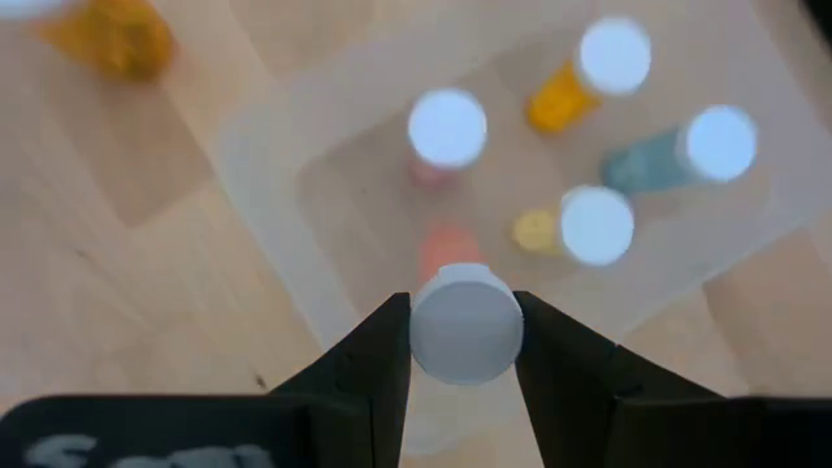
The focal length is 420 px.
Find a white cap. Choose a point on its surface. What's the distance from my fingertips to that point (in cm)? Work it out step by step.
Where the fingertips would meet: pixel (459, 307), depth: about 10.9 cm
White cap: pixel (466, 316), depth: about 9.3 cm
Ahead = object depth - fingertip depth = 9.3 - 10.9 = -1.6 cm
Right of the fingertips: about 0.0 cm
Down from the fingertips: about -0.1 cm
Distance = sqrt(ahead^2 + right^2 + down^2) = sqrt((-1.6)^2 + 0.0^2 + (-0.1)^2) = 1.6 cm
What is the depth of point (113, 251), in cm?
18.9
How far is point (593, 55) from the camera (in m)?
0.14
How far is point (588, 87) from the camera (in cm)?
14.8
